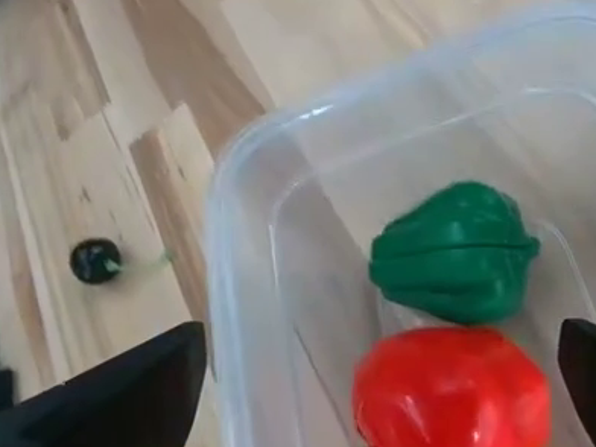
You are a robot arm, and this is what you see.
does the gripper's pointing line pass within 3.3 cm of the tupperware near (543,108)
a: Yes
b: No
b
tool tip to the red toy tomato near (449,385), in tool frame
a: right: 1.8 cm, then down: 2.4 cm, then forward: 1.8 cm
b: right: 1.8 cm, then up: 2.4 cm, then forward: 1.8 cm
a
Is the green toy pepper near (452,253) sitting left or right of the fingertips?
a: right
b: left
a
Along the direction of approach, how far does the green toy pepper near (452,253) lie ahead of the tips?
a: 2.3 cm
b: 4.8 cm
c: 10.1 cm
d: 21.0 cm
b
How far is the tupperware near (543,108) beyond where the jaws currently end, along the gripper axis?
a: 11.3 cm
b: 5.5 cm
a
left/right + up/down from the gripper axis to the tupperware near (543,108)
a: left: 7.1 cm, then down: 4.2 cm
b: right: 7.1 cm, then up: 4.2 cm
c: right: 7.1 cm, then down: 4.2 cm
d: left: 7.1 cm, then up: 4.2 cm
b
